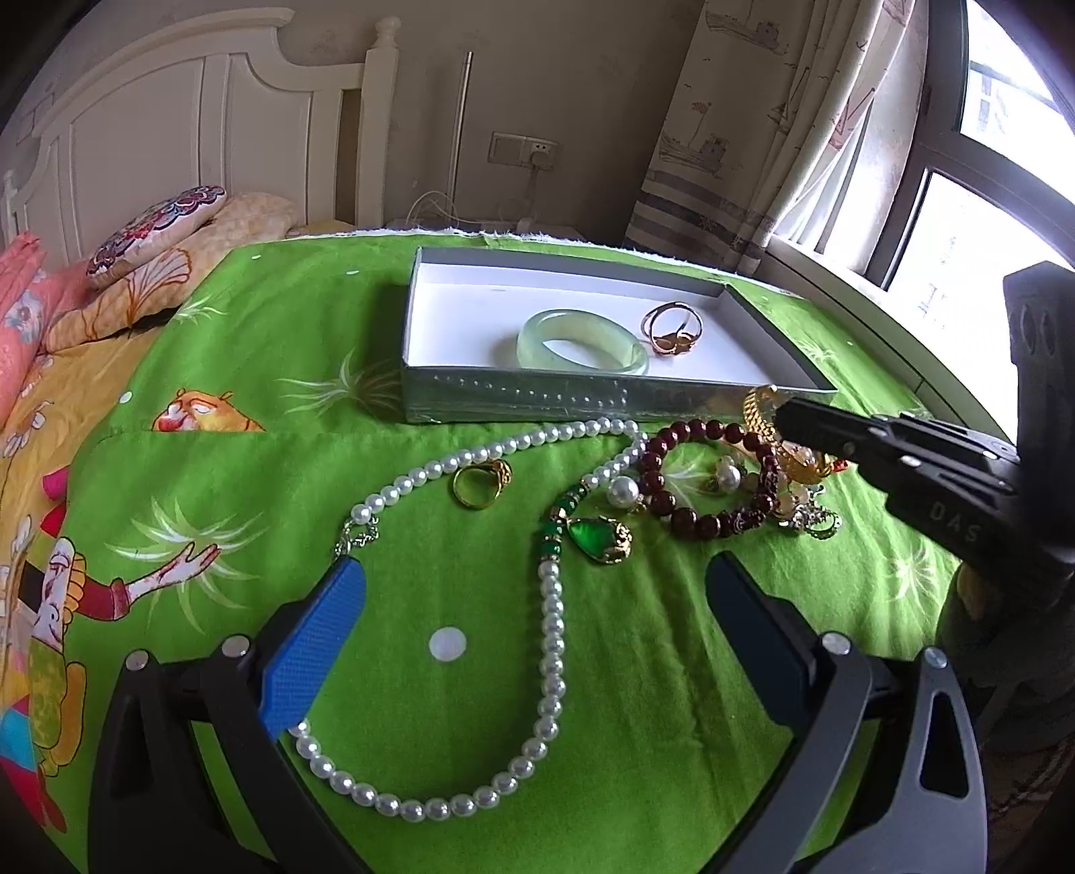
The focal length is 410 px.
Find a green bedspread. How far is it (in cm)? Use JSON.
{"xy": [285, 344], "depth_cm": 21.8}
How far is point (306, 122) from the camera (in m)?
0.641
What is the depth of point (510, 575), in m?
0.144
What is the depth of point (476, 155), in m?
0.855
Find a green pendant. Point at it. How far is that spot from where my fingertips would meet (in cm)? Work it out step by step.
Where the fingertips would meet: pixel (534, 551), depth ≈ 13.1 cm
Green pendant: pixel (603, 538), depth ≈ 15.8 cm
Forward = object depth - fingertip depth = 15.8 - 13.1 = 2.7 cm
Right of the fingertips ≈ 2.7 cm
Down from the fingertips ≈ 0.3 cm
Distance = √(forward² + right² + down²) = √(2.7² + 2.7² + 0.3²) = 3.8 cm
